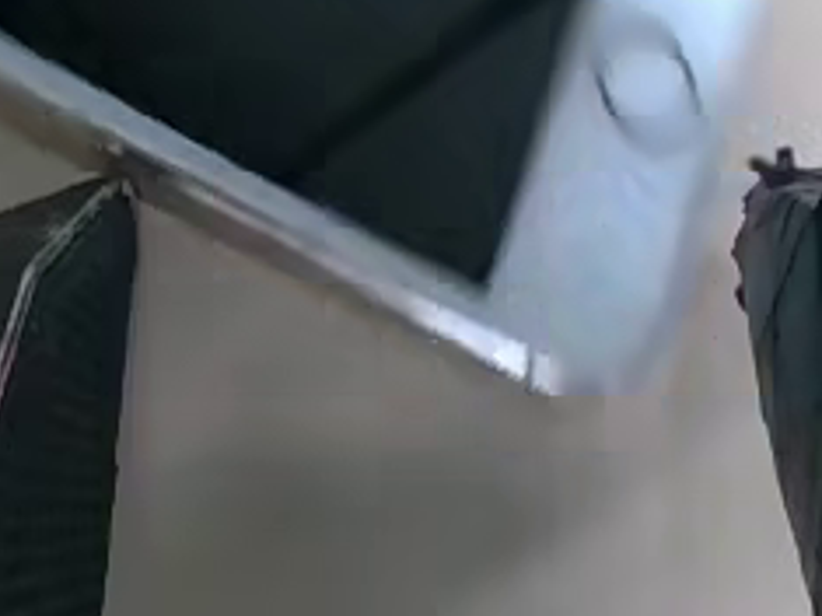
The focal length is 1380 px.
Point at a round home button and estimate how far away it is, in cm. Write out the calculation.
Position in the image: (648, 82)
Endpoints: (620, 29), (678, 145)
Span in pixels = sqrt((678 - 620)^2 + (145 - 29)^2) = 130 px
Real span: about 1.1 cm
Depth = focal length * real span / span in pixels = 1380 * 1.1 / 130 = 11.7 cm
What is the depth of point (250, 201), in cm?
10.4
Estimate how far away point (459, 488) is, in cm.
10.3
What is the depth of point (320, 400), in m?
0.10
